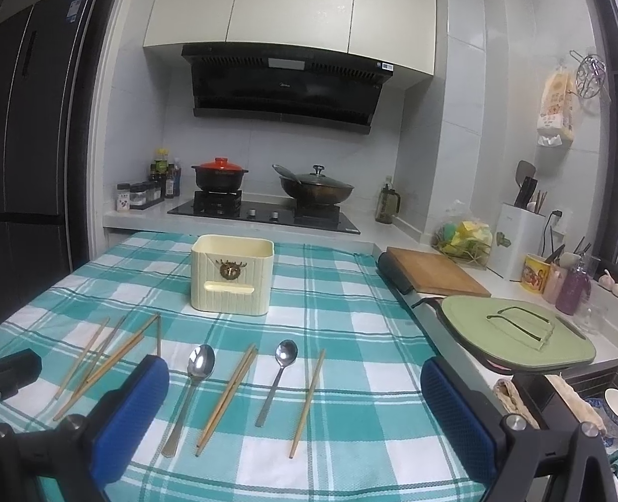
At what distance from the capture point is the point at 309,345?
1.709ft

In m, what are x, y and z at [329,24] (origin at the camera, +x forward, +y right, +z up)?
(0.988, 0.095, 0.918)

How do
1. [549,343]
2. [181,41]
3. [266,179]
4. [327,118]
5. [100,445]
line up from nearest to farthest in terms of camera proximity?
[100,445], [549,343], [181,41], [327,118], [266,179]

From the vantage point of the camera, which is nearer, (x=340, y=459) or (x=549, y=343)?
(x=340, y=459)

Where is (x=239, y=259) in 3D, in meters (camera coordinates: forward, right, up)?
(0.548, -0.127, -0.015)

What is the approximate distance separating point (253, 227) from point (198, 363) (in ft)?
2.20

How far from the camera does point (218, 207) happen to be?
1.22m

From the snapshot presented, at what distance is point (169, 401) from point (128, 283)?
39.2 cm

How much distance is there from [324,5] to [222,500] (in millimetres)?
1469

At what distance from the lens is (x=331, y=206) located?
1.26 m

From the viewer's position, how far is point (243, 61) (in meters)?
1.11

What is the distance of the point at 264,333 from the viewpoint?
0.53 m

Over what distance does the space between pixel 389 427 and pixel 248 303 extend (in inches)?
13.76

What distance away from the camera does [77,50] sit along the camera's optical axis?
0.71 meters

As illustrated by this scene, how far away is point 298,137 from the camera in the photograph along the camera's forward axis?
1.48 meters

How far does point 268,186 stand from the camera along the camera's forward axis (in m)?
1.55

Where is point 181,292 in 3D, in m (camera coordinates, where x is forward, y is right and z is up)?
(0.626, -0.279, -0.090)

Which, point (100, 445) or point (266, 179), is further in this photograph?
point (266, 179)

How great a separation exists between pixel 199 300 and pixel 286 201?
3.453 ft

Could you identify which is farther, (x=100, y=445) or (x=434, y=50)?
(x=434, y=50)

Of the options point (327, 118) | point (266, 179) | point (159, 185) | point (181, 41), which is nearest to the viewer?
point (181, 41)

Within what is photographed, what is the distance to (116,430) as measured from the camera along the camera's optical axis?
6.5cm

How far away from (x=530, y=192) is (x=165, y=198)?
5.075ft
